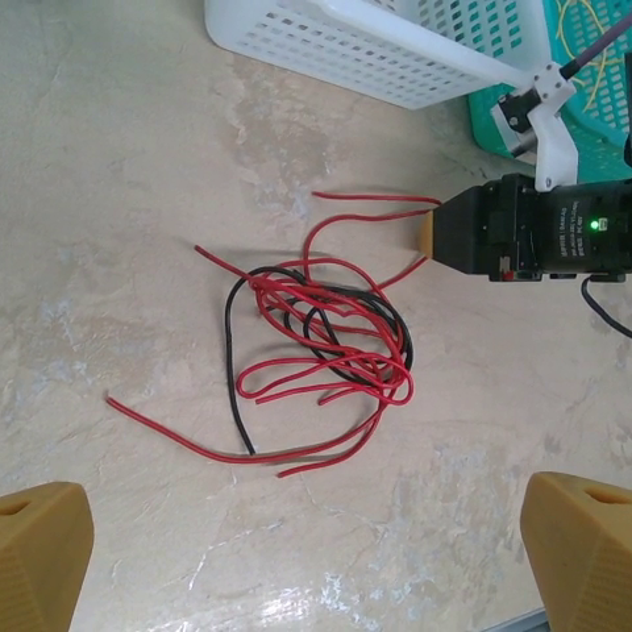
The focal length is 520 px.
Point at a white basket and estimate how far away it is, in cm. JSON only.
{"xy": [462, 59], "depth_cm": 31.7}
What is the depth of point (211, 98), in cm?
33.8
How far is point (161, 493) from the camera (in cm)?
27.2
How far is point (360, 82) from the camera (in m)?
0.385
